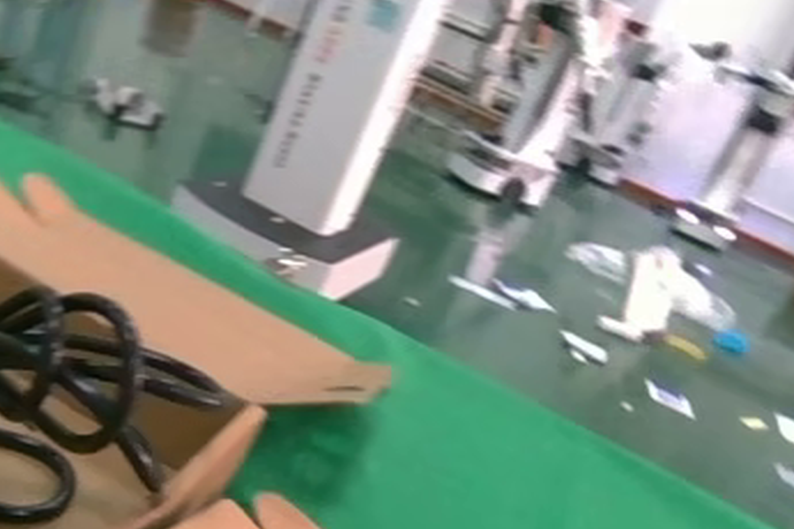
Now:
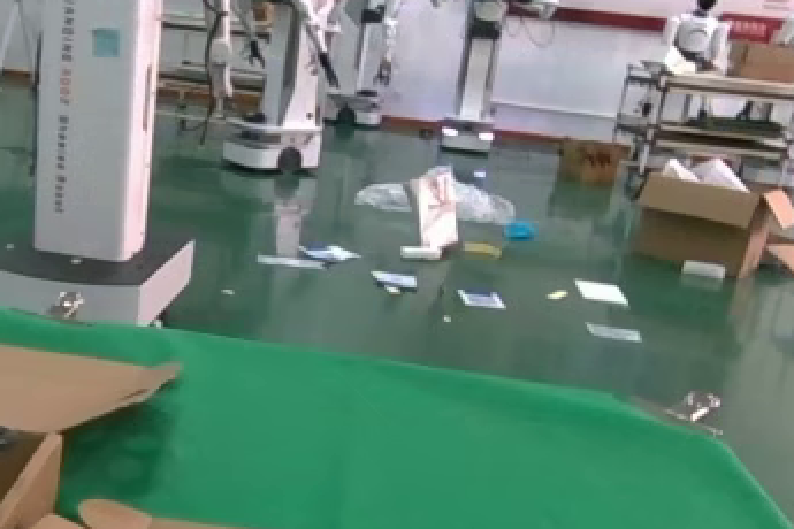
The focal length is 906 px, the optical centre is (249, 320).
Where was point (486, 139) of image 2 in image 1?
[724, 235]
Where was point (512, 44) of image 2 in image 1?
[789, 147]
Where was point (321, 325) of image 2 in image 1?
[492, 366]
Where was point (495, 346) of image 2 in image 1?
[669, 452]
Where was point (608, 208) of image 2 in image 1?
out of view
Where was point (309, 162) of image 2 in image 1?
[532, 199]
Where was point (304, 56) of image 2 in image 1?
[566, 92]
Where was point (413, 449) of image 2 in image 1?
out of view
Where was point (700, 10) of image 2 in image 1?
out of view
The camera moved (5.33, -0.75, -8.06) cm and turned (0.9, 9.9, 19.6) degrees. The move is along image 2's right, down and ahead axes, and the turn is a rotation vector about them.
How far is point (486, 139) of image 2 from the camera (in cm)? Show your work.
Same point in image 1: (724, 235)
Lens distortion: small
Corrected for the turn = (724, 235) rotated by (-0.9, -9.9, -19.6) degrees = (493, 136)
Parallax in x = 493 - 486 = 7 px, too small to triangulate
Estimated depth ≈ 663.6 cm
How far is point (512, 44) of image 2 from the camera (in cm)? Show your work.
Same point in image 1: (789, 147)
Lens distortion: small
Corrected for the turn = (789, 147) rotated by (-0.9, -9.9, -19.6) degrees = (519, 41)
Parallax in x = 519 - 512 = 7 px, too small to triangulate
Estimated depth ≈ 644.5 cm
